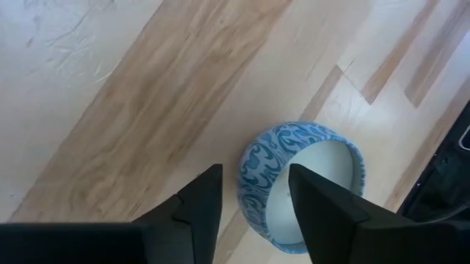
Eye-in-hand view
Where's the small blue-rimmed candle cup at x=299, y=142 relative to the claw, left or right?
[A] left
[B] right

B

